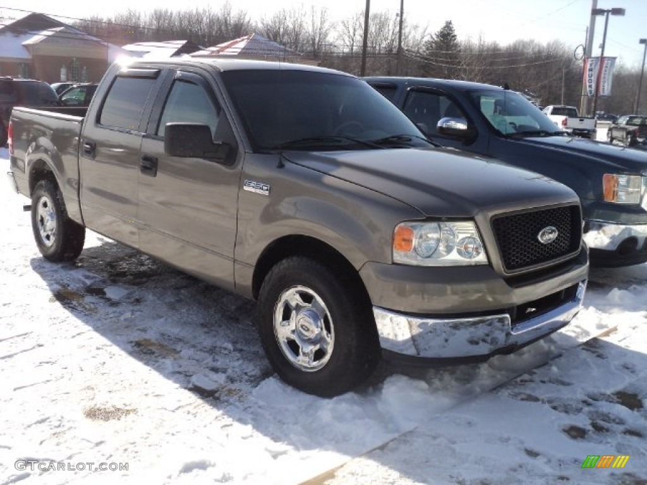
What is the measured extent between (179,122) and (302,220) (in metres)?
1.22

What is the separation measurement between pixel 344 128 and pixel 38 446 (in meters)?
2.58

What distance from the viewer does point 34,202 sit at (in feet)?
19.7

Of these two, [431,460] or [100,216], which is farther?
[100,216]

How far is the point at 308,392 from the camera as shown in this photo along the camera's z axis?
338cm

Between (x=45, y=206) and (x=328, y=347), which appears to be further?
(x=45, y=206)

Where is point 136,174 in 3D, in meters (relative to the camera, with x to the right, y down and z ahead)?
(-1.36, -0.50, 4.42)

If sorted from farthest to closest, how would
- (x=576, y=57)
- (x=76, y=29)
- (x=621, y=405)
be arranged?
(x=76, y=29) → (x=576, y=57) → (x=621, y=405)

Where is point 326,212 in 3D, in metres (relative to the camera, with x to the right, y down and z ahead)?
(0.02, -0.16, 3.18)

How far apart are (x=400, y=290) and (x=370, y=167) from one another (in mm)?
786

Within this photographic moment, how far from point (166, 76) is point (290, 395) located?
8.23ft

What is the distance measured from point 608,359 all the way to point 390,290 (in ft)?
6.67

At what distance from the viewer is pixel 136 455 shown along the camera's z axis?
281 cm

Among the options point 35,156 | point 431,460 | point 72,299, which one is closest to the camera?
point 431,460

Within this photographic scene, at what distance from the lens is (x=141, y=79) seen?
4688mm

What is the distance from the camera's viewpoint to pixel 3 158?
1433cm

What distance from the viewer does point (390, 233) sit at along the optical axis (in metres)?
2.94

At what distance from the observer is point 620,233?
5434 millimetres

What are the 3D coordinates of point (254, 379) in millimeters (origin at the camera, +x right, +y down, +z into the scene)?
(-409, 820, 3619)

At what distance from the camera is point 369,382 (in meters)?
3.60

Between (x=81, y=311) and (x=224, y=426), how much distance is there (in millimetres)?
2077

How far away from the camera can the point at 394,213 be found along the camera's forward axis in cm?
296

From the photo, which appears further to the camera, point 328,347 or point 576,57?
point 576,57
